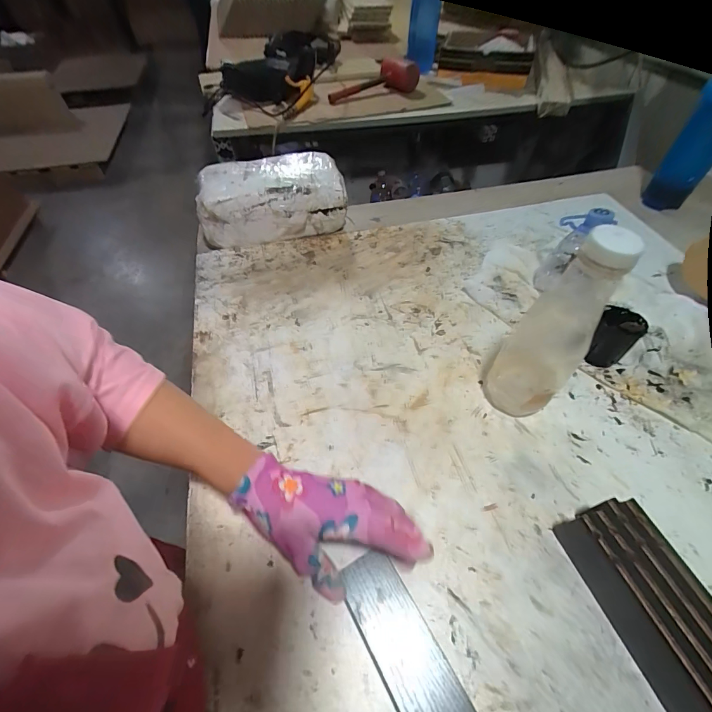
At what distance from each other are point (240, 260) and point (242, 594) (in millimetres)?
507

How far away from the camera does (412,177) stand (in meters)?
1.569

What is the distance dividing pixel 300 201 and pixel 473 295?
33.4 centimetres

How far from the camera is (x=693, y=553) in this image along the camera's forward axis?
13.83 inches

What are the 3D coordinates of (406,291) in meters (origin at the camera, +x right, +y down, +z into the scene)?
(0.082, -0.106, 0.581)

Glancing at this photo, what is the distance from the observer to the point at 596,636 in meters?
0.310

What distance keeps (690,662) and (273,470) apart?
353mm

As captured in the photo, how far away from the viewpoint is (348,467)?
397 millimetres

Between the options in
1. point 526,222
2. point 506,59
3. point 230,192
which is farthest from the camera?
point 506,59

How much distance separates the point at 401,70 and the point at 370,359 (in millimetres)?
1228

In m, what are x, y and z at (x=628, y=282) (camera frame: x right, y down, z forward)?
(0.438, -0.118, 0.574)

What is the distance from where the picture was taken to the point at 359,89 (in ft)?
4.162

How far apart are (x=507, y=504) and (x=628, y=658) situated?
14.4 cm

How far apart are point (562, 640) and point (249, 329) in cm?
49.0

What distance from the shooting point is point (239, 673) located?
0.292 metres

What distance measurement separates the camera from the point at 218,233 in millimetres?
632

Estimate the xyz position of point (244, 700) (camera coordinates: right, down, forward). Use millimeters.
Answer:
(-88, 272, 282)

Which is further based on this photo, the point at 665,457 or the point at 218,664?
the point at 665,457

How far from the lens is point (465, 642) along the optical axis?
30.7 centimetres

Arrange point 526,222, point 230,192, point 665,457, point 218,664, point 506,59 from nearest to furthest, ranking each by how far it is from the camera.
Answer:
point 218,664 < point 665,457 < point 230,192 < point 526,222 < point 506,59

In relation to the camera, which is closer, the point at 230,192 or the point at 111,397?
the point at 111,397

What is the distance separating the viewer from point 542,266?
1.917ft

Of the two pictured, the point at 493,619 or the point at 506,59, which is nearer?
the point at 493,619
